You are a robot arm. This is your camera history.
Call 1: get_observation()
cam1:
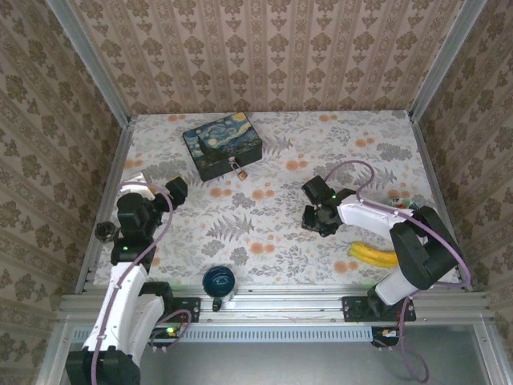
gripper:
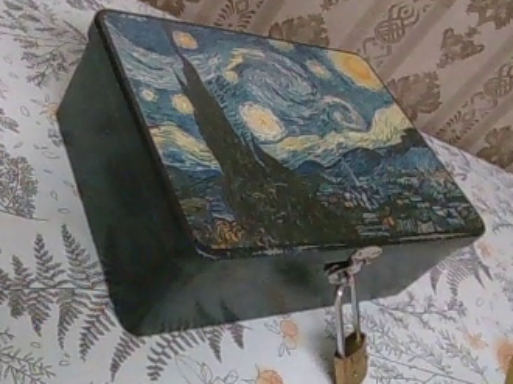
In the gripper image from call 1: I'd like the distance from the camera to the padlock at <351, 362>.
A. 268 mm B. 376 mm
B. 376 mm
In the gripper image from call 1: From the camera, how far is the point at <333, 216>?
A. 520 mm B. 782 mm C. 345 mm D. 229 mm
C. 345 mm
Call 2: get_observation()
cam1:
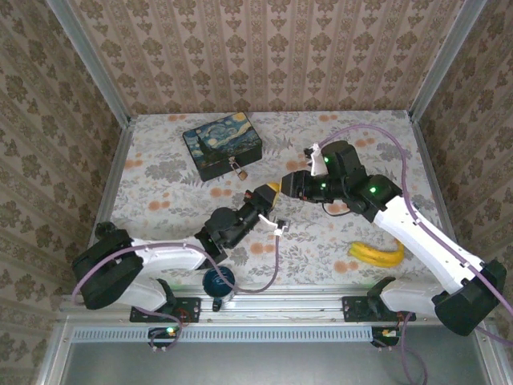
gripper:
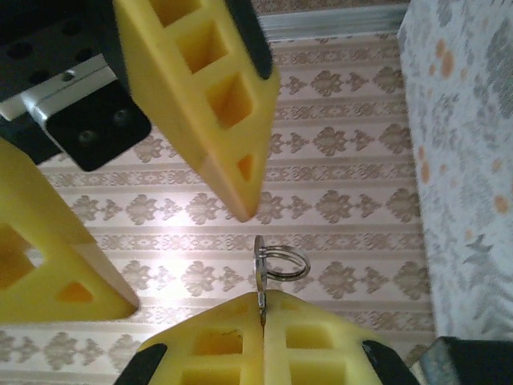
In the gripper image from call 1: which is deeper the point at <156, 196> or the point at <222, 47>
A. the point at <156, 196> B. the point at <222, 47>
B. the point at <222, 47>
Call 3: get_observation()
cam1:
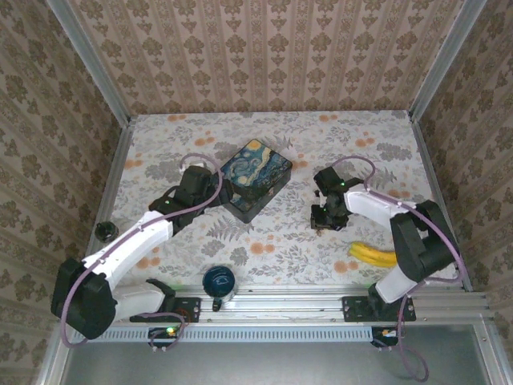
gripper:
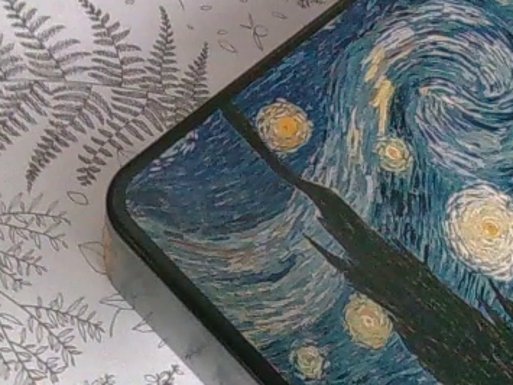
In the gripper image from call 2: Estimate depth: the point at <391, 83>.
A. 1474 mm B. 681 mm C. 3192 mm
B. 681 mm
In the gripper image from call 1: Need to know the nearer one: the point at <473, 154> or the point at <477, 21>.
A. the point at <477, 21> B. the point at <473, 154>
A. the point at <477, 21>
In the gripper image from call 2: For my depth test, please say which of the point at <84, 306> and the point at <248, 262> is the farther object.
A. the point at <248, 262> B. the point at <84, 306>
A. the point at <248, 262>
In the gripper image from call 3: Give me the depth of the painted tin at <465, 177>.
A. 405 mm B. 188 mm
B. 188 mm
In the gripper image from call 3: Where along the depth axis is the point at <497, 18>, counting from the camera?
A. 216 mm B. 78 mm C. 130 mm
A. 216 mm
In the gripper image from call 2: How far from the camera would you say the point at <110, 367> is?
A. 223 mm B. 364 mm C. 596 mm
C. 596 mm
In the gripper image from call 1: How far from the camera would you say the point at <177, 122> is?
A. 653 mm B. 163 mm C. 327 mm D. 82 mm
C. 327 mm
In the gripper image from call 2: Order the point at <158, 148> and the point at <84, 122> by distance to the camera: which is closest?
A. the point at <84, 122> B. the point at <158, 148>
A. the point at <84, 122>
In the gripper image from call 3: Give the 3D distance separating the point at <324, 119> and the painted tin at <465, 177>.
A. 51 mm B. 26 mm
A. 51 mm
